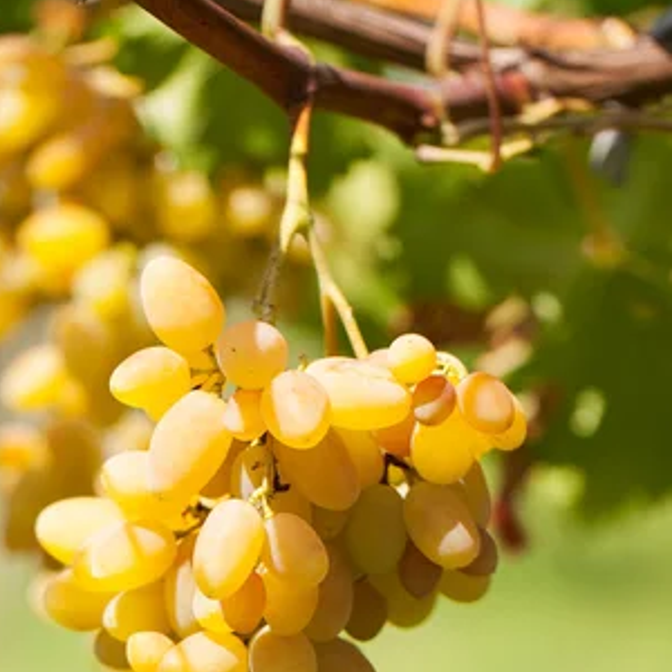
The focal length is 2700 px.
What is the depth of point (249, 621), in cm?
59.1
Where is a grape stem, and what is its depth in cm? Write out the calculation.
Position in the image: (334, 296)
Endpoints: (310, 227), (361, 359)
Apparent span = sqrt((361 - 310)**2 + (359 - 227)**2) = 142 px
Physical span ~ 3.2 cm
Distance from the camera = focal length * physical span / apparent span = 2700 * 3.2 / 142 = 60.8 cm
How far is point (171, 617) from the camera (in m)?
0.614
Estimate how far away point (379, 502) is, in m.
0.594
